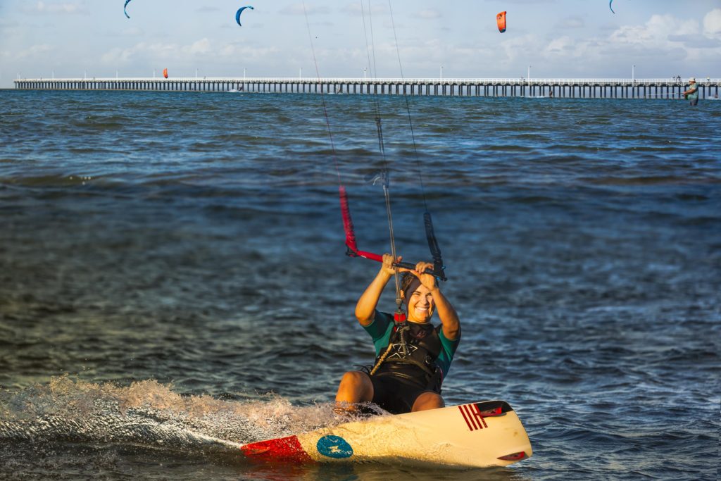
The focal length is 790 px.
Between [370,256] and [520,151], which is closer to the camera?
[370,256]

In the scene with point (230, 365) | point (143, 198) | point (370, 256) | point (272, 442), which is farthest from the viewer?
point (230, 365)

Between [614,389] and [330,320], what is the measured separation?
35.5 ft

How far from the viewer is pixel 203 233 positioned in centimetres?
1471

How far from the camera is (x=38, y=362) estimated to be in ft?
68.1

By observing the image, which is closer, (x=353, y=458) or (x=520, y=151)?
(x=353, y=458)

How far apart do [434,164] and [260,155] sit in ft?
10.6

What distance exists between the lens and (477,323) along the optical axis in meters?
24.1

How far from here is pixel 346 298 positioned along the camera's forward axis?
84.8 ft

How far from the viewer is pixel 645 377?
52.8ft

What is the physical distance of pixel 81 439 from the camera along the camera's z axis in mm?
10000

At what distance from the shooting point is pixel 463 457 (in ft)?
27.2

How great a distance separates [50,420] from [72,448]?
3.48ft

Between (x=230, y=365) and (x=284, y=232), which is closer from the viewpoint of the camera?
(x=284, y=232)

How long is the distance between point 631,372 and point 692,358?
239cm

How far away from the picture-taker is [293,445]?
876cm

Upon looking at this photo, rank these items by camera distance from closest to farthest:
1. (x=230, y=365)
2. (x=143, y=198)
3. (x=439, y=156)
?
1. (x=143, y=198)
2. (x=439, y=156)
3. (x=230, y=365)

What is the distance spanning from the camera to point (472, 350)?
63.0 feet

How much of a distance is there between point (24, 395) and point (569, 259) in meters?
12.3

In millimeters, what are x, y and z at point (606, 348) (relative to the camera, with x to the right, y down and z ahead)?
(6202, 2733, 19797)

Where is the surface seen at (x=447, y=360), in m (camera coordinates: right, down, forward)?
(0.91, 1.25, 8.19)

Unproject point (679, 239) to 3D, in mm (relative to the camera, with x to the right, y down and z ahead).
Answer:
(5659, -25, 13953)

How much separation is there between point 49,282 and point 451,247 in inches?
506
